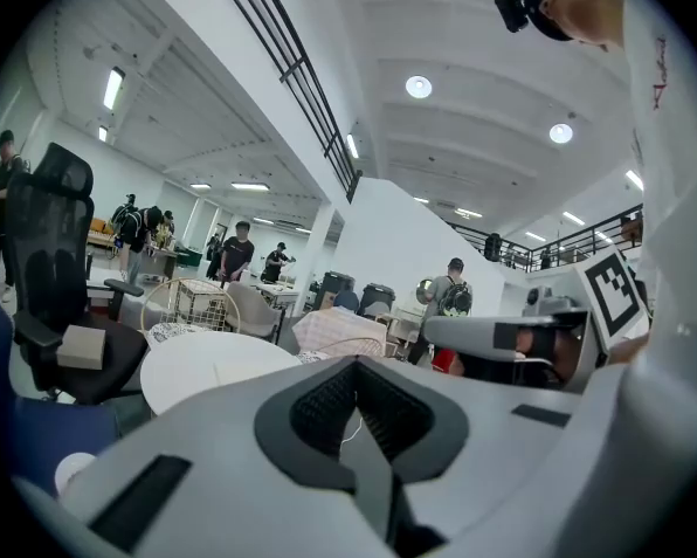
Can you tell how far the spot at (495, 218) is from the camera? It's roughly 6.47 m from the lens.
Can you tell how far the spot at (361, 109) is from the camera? It's roughly 3.14 m from the lens.
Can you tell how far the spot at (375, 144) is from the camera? It's roughly 4.41 m from the lens.
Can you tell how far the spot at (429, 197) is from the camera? It's roughly 7.22 m from the lens.
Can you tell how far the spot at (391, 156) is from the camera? It's roughly 5.51 m from the lens.
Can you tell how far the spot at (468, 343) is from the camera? It's roughly 0.11 m from the lens.
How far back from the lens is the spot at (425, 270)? 3.59 m or so.
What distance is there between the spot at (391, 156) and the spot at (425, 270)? My estimate is 4.73 m.
